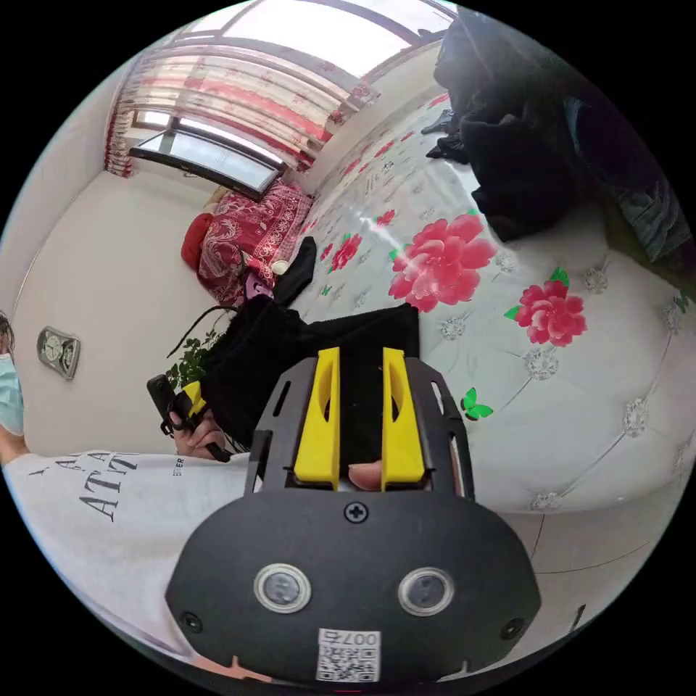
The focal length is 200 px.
Operator: what is distance of pixel (220,261) to the camera
[millimetres]
Robot: 1342 mm
Operator: how far away is pixel (299,264) from the camera in this shot
[millimetres]
Robot: 1030 mm
Operator: how far away is pixel (494,395) from pixel (350,305)
[millimetres]
Robot: 427 mm
Operator: Compute the depth of pixel (494,395) in camera coordinates. [millimetres]
Robot: 212 mm
Operator: Estimate the distance between the camera and pixel (350,305). [millimetres]
Robot: 551 mm
Operator: Need depth of pixel (507,388) from the camera. [millimetres]
Robot: 203 mm
